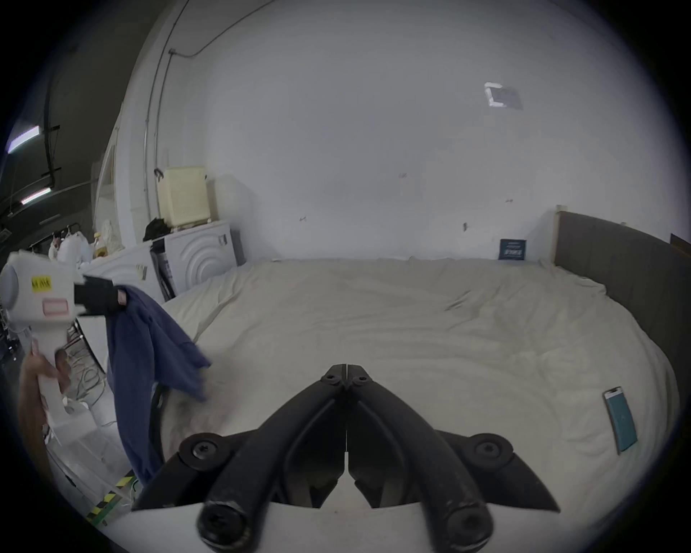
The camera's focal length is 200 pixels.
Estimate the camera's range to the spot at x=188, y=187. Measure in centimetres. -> approx. 115.5 cm
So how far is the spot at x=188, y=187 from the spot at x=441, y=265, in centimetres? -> approx. 177.7 cm
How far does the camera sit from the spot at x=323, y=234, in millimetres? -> approx. 1277 mm
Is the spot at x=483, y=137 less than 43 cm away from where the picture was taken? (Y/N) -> N
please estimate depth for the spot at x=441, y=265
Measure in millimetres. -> approx. 915 mm
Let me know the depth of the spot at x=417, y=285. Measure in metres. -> approx. 0.707 m
